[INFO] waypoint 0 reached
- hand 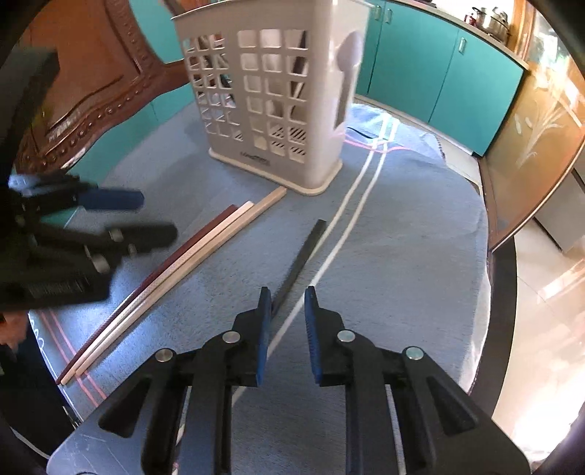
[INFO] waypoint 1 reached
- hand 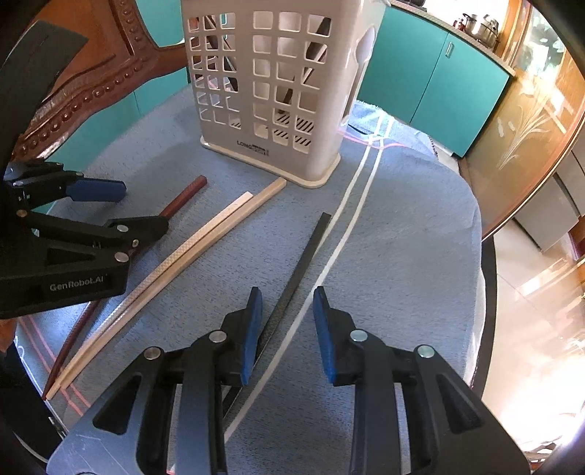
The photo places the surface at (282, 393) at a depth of 10.0 cm.
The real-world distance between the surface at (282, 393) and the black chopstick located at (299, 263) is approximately 8.0 cm.
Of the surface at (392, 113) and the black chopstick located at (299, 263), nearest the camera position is the black chopstick located at (299, 263).
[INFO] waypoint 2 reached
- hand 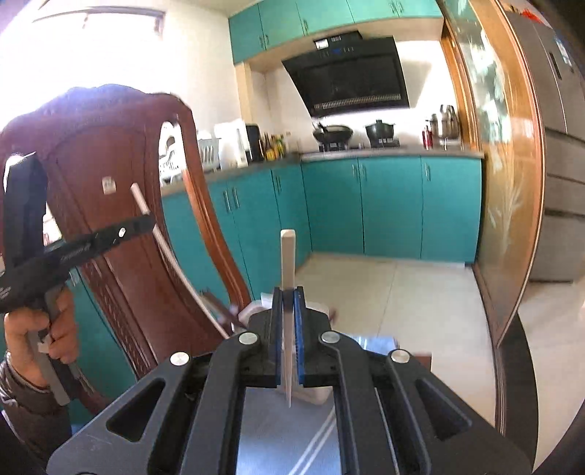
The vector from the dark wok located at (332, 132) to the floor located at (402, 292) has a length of 117.7 cm.
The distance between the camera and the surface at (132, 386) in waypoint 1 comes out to 4.7 cm.
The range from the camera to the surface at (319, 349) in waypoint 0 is 7.3 cm.
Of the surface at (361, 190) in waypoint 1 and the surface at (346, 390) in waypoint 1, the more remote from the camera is the surface at (361, 190) in waypoint 1.
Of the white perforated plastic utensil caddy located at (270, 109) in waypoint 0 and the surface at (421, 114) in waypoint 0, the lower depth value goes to the white perforated plastic utensil caddy located at (270, 109) in waypoint 0.
